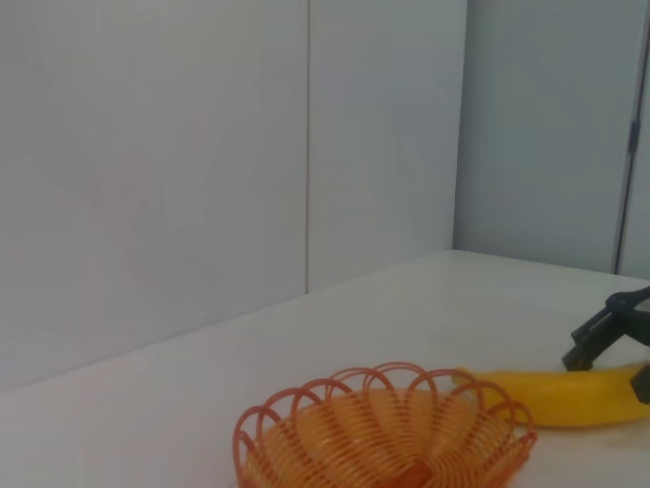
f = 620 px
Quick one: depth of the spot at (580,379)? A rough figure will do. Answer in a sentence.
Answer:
It's about 17 in away.
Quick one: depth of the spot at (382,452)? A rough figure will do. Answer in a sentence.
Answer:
It's about 14 in away.
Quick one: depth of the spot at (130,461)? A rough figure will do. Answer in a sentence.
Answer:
It's about 15 in away.
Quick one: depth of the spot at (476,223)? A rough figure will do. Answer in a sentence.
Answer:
It's about 38 in away.
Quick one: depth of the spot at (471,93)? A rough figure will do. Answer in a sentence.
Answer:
It's about 36 in away.
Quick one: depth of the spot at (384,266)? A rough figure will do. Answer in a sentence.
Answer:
It's about 33 in away.
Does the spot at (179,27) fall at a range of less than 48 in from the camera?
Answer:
yep
